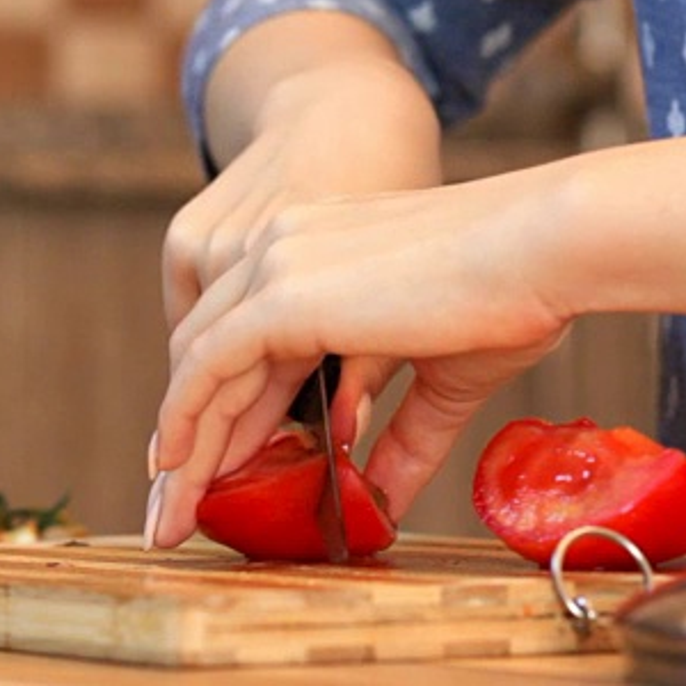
**Question:** Distance of the kitchen knife from the lens in centimeters?
**Answer:** 108.9 centimeters

**Question:** How far back from the lens is the wooden cutting board in centimeters?
**Answer:** 92.6 centimeters

